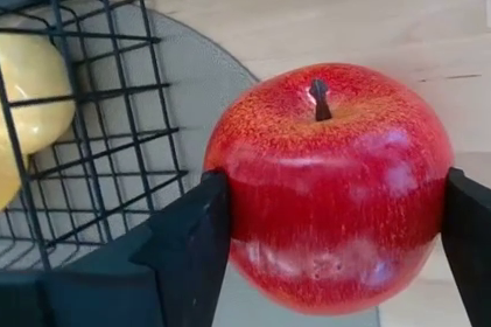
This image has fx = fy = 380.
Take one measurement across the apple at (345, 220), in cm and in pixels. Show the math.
Actual size ≈ 7.0 cm
Edge pixels: (301, 67), (371, 306)
Size in the image = √((371 − 301)² + (306 − 67)²) = 249 px
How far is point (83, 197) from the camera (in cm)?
27.1
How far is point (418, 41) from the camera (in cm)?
14.8
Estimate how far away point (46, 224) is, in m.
0.300
